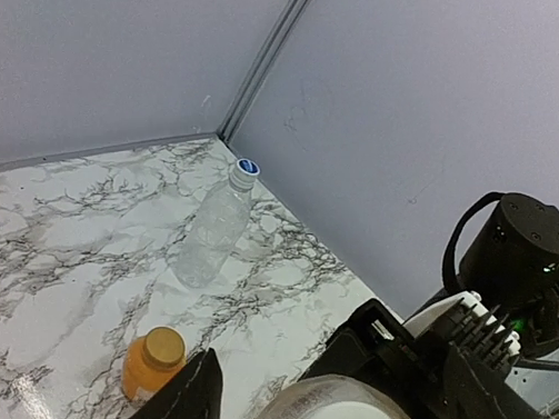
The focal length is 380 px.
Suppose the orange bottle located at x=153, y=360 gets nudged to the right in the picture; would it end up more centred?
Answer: Yes.
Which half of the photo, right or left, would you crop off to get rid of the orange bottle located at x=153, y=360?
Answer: Left.
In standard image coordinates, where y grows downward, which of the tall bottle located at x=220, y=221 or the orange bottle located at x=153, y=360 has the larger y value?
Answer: The orange bottle.
